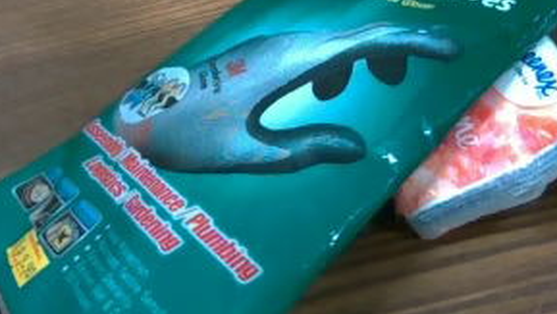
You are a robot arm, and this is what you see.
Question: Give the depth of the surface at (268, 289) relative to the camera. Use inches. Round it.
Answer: About 7 inches from the camera.

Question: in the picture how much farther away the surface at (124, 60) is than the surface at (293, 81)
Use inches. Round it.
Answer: Roughly 3 inches.

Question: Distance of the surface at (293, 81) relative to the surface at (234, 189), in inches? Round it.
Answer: It's about 2 inches.

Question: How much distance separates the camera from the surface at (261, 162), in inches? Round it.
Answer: The surface at (261, 162) sits about 8 inches away.

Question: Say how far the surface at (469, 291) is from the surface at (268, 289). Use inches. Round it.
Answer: Somewhere around 3 inches.

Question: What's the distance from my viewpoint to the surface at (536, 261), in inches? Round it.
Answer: Around 8 inches.

